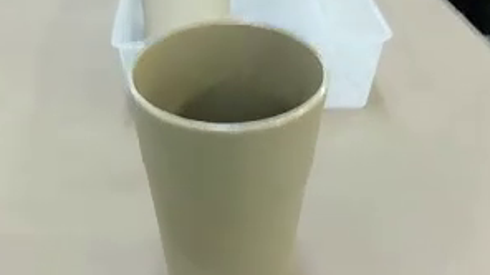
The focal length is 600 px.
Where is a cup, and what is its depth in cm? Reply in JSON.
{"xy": [229, 95], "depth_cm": 30.0}
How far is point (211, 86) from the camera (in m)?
0.30
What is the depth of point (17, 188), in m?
0.42
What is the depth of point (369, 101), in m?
0.50
